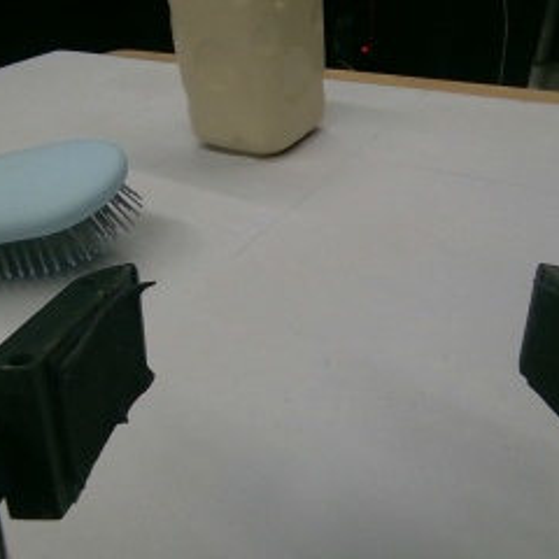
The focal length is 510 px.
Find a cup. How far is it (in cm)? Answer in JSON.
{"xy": [250, 71], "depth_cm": 30.7}
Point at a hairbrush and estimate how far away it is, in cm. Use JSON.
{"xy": [10, 199], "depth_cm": 22.7}
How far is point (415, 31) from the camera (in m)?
1.756
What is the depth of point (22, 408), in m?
0.064
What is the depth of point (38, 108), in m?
0.475
